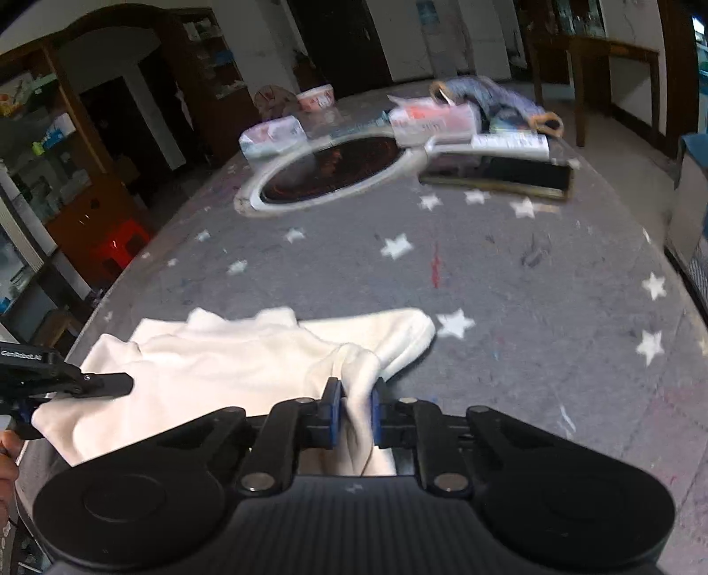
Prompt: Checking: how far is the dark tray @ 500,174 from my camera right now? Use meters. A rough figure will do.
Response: approx. 0.29 m

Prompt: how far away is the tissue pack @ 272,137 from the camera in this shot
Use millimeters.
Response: approx. 568 mm

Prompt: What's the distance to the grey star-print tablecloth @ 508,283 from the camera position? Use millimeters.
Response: approx. 204 mm

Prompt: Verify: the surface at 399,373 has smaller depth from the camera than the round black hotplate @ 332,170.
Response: yes

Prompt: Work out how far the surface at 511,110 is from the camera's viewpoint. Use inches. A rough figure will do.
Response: approx. 14 in

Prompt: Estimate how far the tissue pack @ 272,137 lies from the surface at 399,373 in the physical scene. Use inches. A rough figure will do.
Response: approx. 22 in

